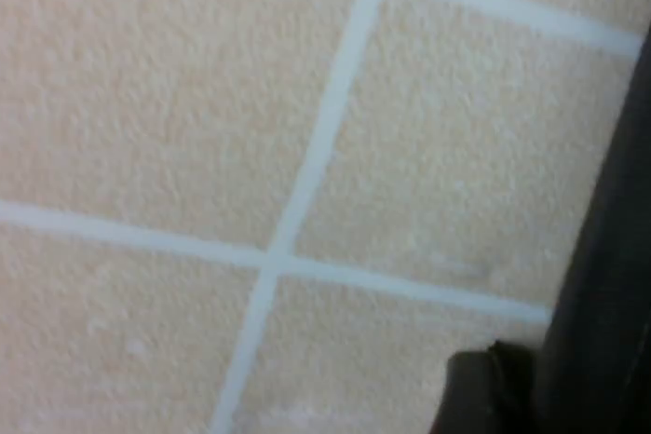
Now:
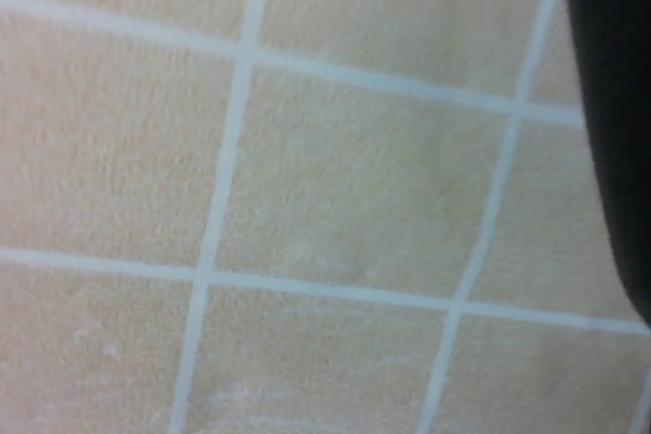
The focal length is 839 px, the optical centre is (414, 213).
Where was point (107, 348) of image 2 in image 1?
[132, 347]
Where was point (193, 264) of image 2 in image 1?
[263, 246]
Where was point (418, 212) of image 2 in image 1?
[568, 206]
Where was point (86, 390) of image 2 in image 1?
[98, 398]
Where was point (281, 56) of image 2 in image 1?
out of view
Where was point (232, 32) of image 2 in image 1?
out of view
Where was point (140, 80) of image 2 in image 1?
out of view
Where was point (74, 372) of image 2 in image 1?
[84, 374]
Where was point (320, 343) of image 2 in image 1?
[411, 360]
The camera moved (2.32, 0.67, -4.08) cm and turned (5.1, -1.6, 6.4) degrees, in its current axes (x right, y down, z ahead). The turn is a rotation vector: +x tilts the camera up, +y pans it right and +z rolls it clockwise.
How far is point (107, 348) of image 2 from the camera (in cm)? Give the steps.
In image 1: (132, 347)
Lens distortion: small
Corrected for the turn = (132, 347) rotated by (-5.1, 1.6, -6.4) degrees = (173, 453)
Parallax in y = 453 - 348 = 105 px
Pixels from centre = 453 - 213 = 240 px
Depth = (focal length * move down - pixels from centre * move ahead) / parallax = (839 * 0.67 - 240 * (-4.08)) / 105 = (562.13 - (-979.2)) / 105 = 1541.33 / 105 = 14.7 cm
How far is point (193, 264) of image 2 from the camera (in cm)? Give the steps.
In image 1: (263, 246)
Lens distortion: small
Corrected for the turn = (263, 246) rotated by (-5.1, 1.6, -6.4) degrees = (295, 336)
Parallax in x = 295 - 193 = 102 px
Pixels from centre = 295 - 414 = -119 px
Depth = (focal length * move right - pixels from centre * move ahead) / parallax = (839 * 2.32 - (-119) * (-4.08)) / 102 = (1946.48 - 485.52) / 102 = 1460.96 / 102 = 14.3 cm
